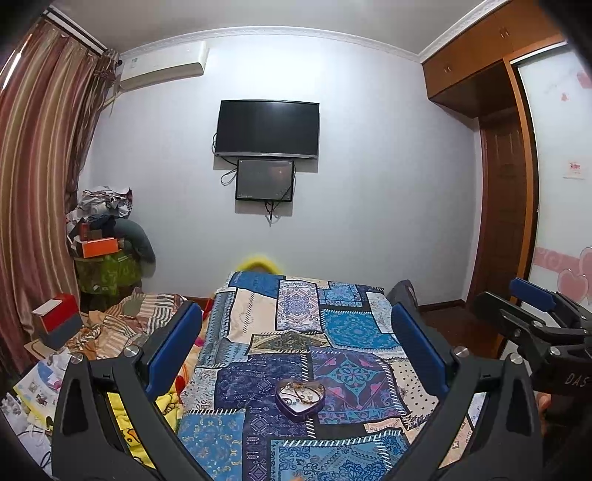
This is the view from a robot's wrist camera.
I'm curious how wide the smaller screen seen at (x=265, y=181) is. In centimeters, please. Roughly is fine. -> Maybe 40 centimeters.
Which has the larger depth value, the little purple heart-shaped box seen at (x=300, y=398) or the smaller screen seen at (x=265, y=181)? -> The smaller screen is the more distant one.
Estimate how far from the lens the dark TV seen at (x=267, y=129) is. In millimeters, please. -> 1441 millimeters.
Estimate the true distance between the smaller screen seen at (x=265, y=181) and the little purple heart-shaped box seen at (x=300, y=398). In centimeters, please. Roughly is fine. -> About 135 centimeters, straight-line.
